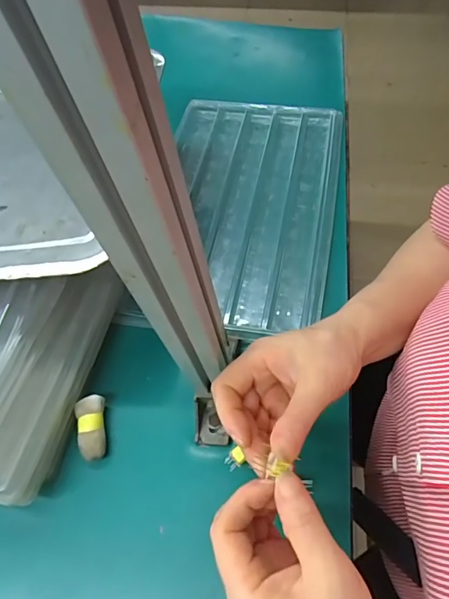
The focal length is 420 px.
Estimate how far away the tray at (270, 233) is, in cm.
49.0
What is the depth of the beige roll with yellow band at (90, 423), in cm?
35.9
